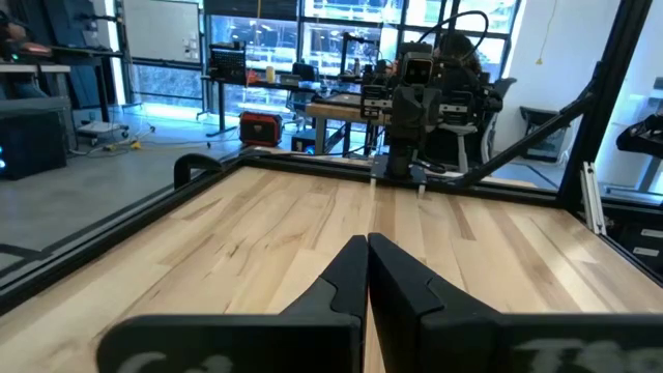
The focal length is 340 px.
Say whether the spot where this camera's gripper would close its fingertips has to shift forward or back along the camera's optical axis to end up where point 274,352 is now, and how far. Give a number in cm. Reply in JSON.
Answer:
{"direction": "back", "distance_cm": 7.3}

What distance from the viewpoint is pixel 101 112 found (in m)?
4.558

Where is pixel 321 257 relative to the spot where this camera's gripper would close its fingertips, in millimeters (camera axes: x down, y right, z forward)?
(73, -28, 348)

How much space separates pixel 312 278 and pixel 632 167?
435.3cm

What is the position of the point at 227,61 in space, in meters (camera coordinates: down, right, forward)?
(-1.637, -1.368, 4.253)

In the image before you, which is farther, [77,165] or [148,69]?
[148,69]

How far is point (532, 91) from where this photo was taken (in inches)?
148.23

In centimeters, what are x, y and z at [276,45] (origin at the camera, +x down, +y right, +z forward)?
(-193.3, -78.2, 445.2)

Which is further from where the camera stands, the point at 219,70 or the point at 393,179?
the point at 219,70

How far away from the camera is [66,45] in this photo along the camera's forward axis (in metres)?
4.034

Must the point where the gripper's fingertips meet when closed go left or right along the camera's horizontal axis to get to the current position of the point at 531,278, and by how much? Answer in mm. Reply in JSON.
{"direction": "right", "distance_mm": 257}

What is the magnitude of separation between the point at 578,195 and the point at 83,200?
312.3cm

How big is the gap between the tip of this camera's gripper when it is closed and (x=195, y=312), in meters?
0.293

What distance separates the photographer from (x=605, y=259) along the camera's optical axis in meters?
0.518

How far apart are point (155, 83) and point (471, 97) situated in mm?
5414

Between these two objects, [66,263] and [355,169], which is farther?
[355,169]

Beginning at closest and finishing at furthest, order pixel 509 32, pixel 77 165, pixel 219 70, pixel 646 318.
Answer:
pixel 646 318, pixel 77 165, pixel 509 32, pixel 219 70

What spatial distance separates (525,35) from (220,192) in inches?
163.80

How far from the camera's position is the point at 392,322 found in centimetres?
7.6

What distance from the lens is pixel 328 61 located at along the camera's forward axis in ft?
14.298

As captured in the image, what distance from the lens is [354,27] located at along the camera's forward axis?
4.196 metres

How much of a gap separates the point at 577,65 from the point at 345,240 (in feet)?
14.049

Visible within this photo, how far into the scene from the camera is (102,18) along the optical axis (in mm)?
4295

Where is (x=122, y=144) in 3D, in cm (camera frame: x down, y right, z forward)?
(-55.6, -258.2, 405.2)

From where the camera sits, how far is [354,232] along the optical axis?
533mm

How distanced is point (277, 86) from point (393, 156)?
3622 mm

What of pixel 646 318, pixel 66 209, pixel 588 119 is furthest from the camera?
pixel 66 209
